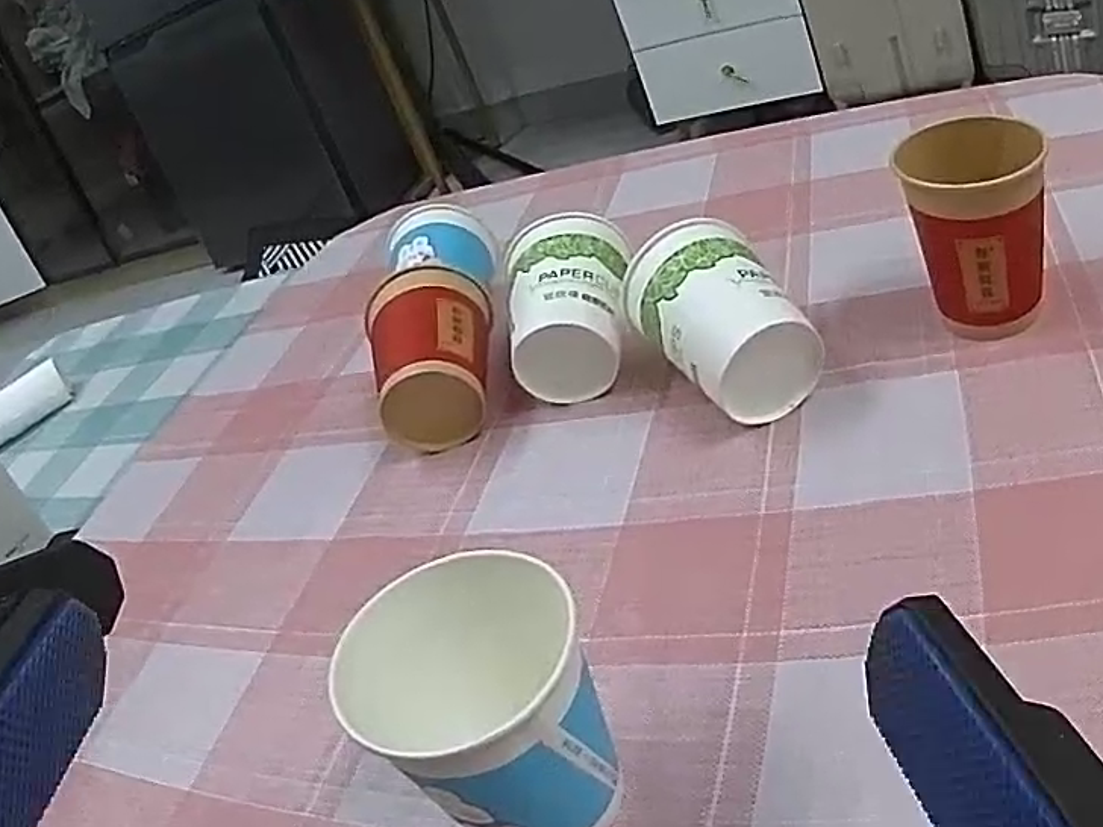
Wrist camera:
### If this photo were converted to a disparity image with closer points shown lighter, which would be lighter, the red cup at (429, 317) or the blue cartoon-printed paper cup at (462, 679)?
the blue cartoon-printed paper cup

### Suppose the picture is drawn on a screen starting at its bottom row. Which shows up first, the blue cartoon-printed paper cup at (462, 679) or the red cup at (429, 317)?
the blue cartoon-printed paper cup

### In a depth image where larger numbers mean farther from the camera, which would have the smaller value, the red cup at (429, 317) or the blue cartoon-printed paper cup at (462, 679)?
the blue cartoon-printed paper cup

